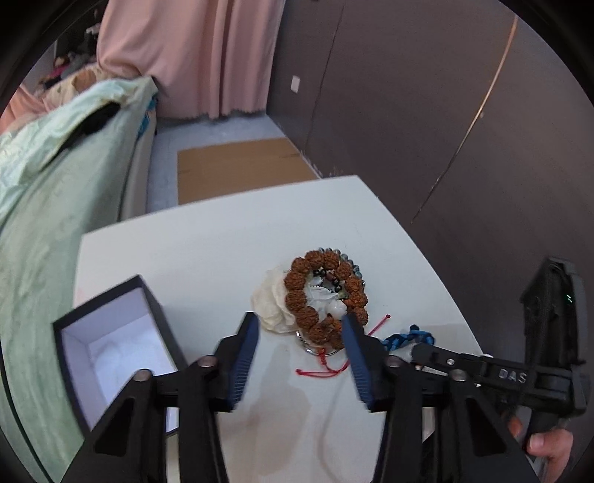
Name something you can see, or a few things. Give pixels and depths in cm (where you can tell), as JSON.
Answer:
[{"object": "cream cloth", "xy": [271, 301], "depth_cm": 20.4}, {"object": "pink curtain", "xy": [185, 55]}, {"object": "open black box", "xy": [111, 334], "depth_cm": 15.3}, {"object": "brown bead bracelet", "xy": [323, 297]}, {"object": "red string", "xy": [322, 356]}, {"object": "green cover", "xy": [41, 223]}]

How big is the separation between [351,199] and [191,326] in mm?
268

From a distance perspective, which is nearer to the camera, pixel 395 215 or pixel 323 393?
pixel 323 393

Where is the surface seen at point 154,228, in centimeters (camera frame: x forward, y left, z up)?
(23.7, 17.4, 3.6)

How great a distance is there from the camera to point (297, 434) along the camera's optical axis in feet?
0.482

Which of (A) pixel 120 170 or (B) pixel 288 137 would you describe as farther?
(B) pixel 288 137

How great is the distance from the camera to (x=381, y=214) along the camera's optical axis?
0.316 meters

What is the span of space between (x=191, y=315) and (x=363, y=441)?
195 millimetres

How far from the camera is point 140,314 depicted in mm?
169

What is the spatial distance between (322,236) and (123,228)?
10.10 inches

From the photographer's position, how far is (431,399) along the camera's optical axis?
0.197 feet

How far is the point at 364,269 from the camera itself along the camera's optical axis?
255 millimetres

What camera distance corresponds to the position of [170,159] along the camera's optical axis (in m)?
1.020

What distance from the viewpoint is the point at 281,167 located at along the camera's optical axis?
1102mm

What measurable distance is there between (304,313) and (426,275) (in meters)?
0.182

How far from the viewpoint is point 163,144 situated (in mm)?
1098

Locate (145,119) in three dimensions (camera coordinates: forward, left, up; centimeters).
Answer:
(70.7, 68.4, 61.9)
